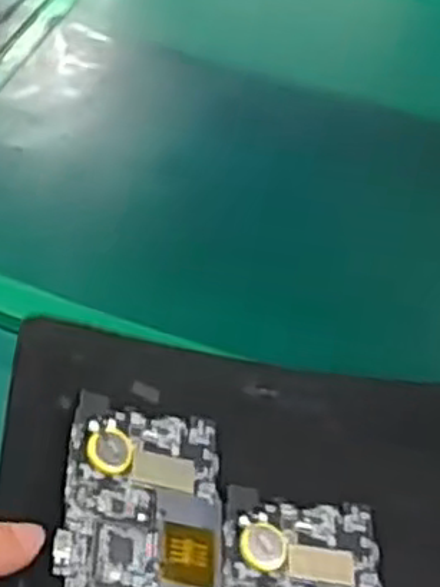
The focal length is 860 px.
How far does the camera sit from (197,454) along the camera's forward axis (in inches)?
16.49

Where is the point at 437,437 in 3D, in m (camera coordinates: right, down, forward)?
(0.106, 0.070, 0.458)

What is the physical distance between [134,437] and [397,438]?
13.7 cm

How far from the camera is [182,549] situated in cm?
39.1

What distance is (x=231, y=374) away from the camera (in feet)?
1.508

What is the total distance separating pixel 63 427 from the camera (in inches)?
15.71

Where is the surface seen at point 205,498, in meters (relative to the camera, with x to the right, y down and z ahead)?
(-0.008, 0.093, 0.408)

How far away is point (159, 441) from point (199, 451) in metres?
0.020

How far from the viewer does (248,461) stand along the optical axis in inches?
16.94

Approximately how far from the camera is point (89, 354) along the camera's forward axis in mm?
424

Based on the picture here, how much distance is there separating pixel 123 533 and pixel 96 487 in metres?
0.022

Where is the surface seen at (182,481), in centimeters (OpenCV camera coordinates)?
(-1.8, 8.5, 40.7)

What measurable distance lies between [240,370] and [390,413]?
78 mm

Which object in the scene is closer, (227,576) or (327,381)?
(227,576)

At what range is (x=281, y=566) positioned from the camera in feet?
1.327

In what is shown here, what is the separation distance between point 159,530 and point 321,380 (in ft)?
0.415

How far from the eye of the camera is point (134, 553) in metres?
0.383

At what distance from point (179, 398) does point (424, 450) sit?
124 mm

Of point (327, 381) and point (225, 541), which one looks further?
point (327, 381)

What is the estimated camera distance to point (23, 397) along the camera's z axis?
15.88 inches
